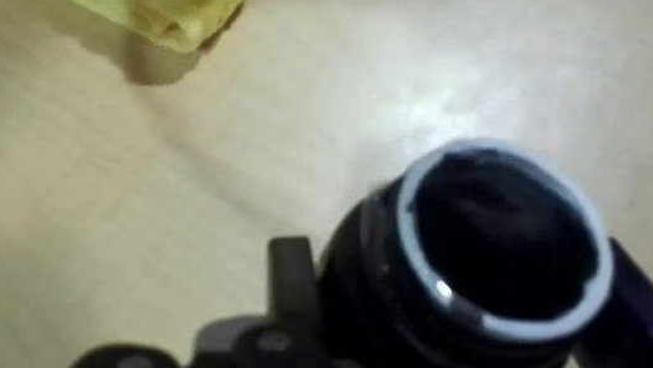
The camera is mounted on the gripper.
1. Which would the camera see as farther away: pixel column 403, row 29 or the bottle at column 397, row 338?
pixel column 403, row 29
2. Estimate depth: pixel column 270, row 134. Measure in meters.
approximately 0.322 meters
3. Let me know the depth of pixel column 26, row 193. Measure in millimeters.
approximately 302 millimeters
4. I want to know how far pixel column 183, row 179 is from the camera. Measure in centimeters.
approximately 31.2 centimeters
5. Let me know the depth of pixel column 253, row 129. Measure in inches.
approximately 12.7 inches
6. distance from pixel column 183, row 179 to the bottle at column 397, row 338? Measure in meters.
approximately 0.180 meters
